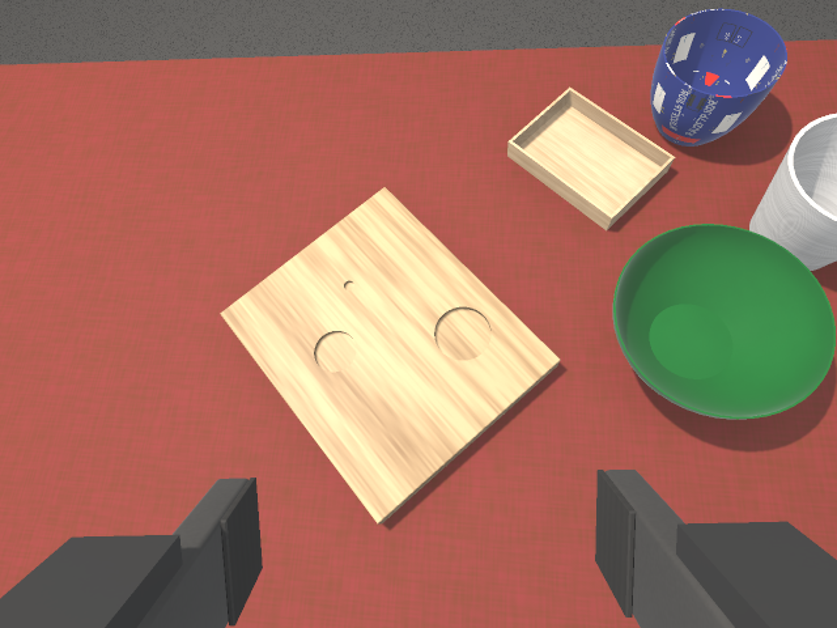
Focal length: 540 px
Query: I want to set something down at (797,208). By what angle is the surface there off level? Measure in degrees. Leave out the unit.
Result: 81
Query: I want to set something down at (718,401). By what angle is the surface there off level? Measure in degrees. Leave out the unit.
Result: 50
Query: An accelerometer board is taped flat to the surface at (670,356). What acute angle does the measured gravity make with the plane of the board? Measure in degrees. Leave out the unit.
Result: 90
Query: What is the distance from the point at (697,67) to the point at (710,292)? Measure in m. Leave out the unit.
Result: 0.20
